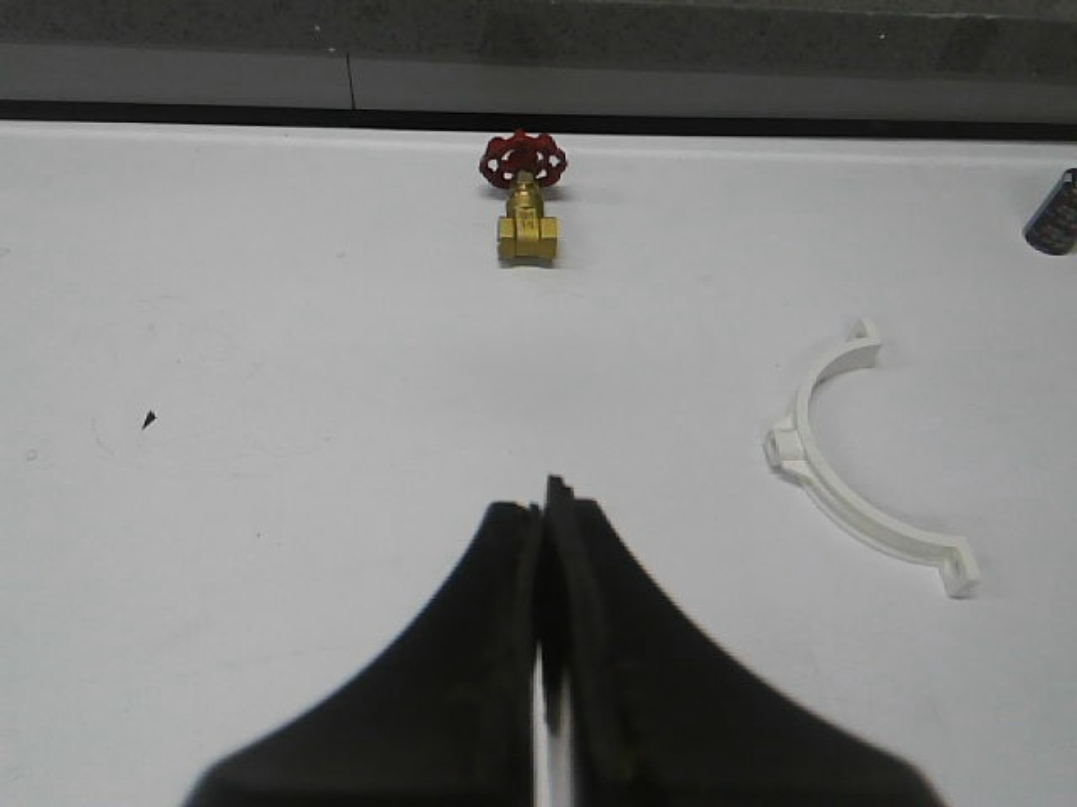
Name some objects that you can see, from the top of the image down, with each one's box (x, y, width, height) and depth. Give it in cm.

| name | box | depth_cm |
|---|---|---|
| brass valve with red handle | [480, 129, 87, 132] | 49.0 |
| white curved plastic part | [764, 319, 215, 278] | 39.8 |
| small black plastic piece | [540, 477, 401, 330] | 6.8 |
| small black plastic piece | [188, 504, 354, 303] | 6.8 |

